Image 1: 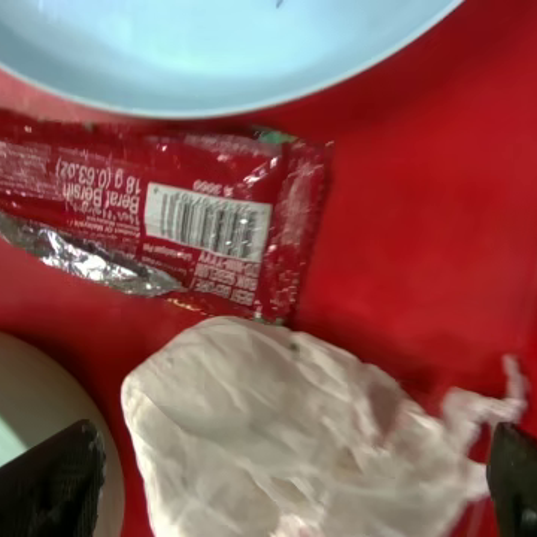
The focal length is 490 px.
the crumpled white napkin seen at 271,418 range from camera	10.5 cm
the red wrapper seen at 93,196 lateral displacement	left by 5.3 cm
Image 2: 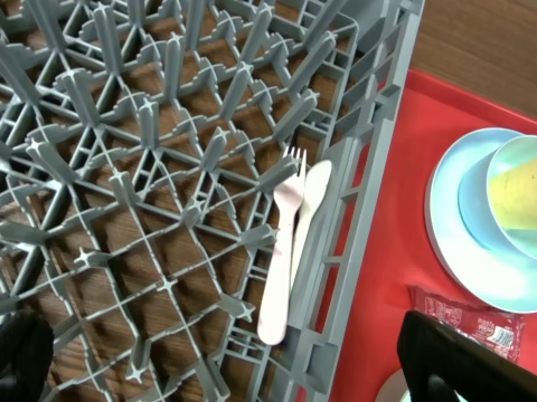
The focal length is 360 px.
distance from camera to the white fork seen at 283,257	28.9 cm
